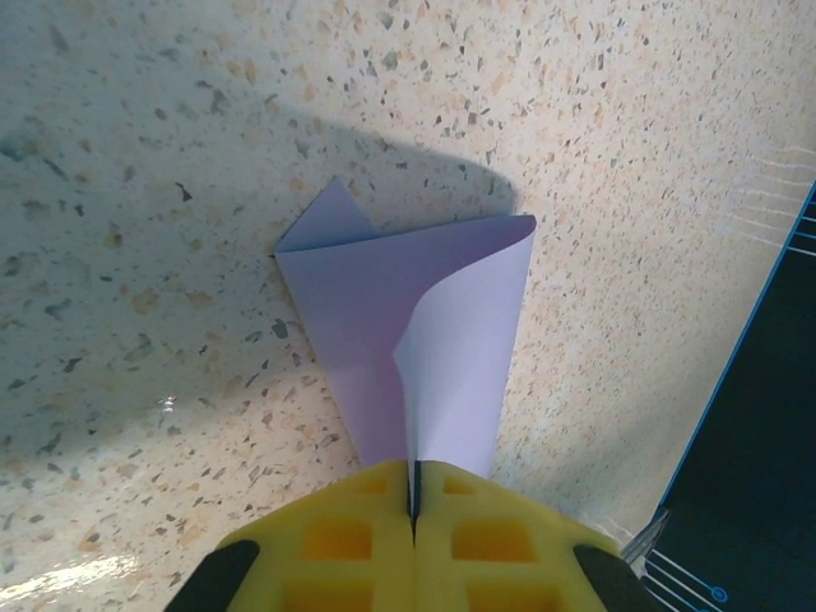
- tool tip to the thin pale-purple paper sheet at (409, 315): 4 centimeters
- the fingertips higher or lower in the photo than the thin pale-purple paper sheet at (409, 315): lower
